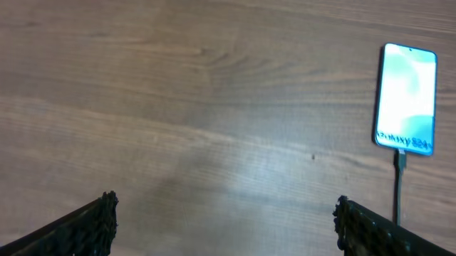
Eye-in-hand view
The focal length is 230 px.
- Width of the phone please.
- 7.7 cm, roughly.
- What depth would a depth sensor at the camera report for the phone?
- The phone sits about 32.3 cm away.
